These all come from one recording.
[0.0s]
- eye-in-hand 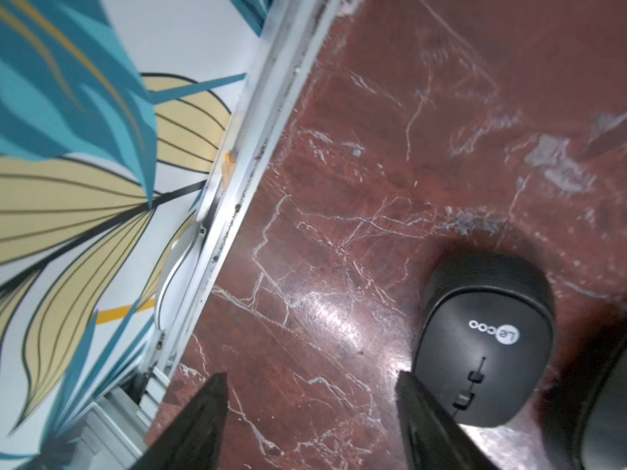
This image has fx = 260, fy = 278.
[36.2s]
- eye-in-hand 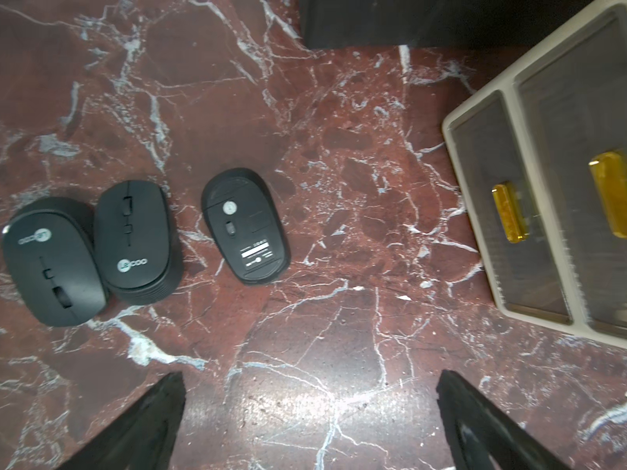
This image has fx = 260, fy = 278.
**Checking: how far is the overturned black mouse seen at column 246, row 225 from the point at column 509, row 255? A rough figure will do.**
10 inches

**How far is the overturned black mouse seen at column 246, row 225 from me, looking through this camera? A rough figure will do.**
9 inches

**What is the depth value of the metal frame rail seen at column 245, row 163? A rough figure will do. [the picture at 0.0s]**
8 inches

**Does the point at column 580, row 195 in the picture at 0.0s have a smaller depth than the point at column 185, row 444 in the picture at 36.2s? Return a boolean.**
true

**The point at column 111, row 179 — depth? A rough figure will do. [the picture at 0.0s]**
7 inches

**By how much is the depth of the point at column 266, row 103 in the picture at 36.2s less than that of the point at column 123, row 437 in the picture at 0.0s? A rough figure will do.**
2 inches

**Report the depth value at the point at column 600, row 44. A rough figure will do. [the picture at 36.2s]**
6 inches

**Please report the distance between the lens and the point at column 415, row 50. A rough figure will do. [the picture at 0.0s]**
6 inches

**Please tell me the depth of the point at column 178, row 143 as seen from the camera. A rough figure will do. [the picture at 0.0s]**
8 inches

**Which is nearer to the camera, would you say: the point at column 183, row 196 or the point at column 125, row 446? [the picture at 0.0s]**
the point at column 183, row 196

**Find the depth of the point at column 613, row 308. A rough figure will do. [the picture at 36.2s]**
7 inches

